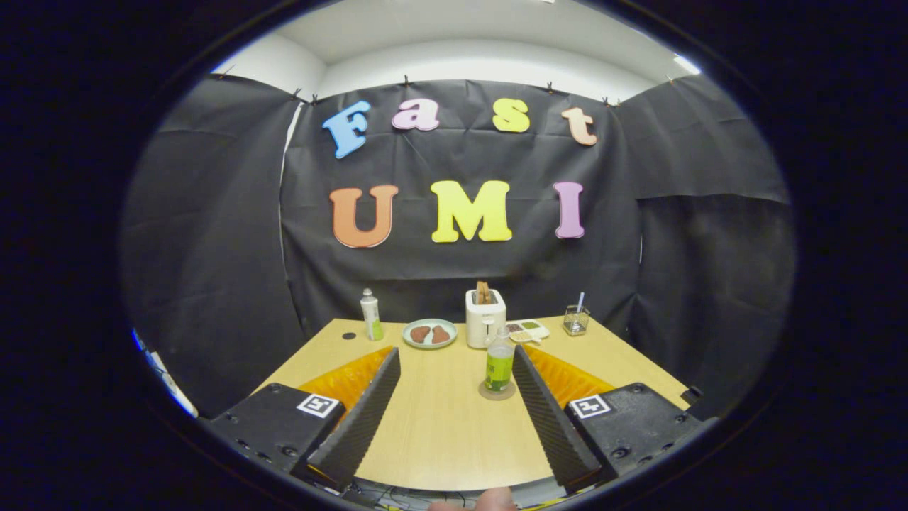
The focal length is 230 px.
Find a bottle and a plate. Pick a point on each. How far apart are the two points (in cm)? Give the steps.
Bottle: at (499, 363), depth ≈ 44.3 cm
Plate: at (430, 333), depth ≈ 76.5 cm
Gap across the image ≈ 19.5 cm
Depth gap = 76.5 - 44.3 = 32.2 cm
Straight-line distance = √(gap across the image² + depth gap²) = √(19.5² + 32.2²) = 37.6 cm
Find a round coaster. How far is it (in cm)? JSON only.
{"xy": [496, 391], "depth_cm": 45.3}
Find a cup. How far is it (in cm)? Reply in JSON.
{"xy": [576, 321], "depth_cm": 72.6}
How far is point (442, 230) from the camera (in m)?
0.929
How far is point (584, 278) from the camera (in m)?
0.989
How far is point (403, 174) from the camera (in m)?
0.877
